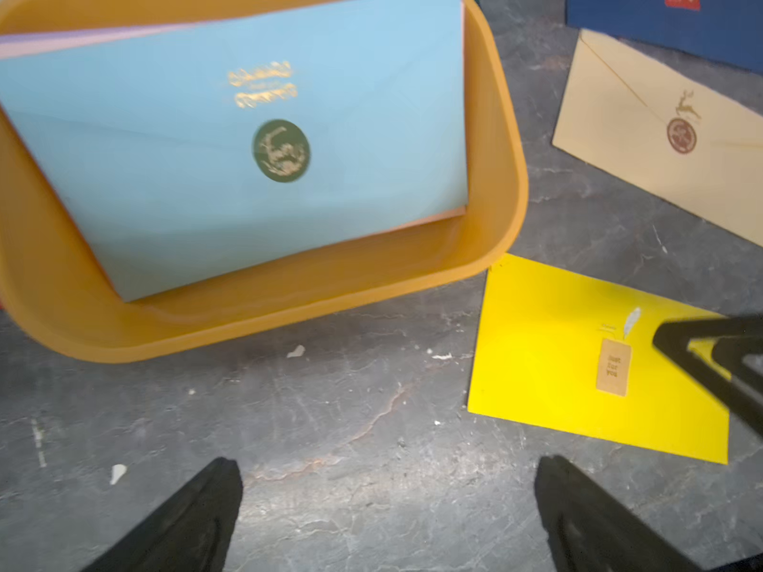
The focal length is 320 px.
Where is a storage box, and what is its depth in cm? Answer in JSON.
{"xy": [51, 287], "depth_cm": 14.2}
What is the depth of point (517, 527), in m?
0.220
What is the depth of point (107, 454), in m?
0.184
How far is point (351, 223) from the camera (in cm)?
20.0
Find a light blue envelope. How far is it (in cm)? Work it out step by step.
Pixel: (139, 134)
Endpoints: (50, 182), (463, 112)
Apparent size = √((463 − 50)² + (182 − 112)²) = 419 px
Physical size ≈ 21.6 cm
Depth = focal length × physical size ÷ apparent size = 320 × 21.6 ÷ 419 = 16.5 cm
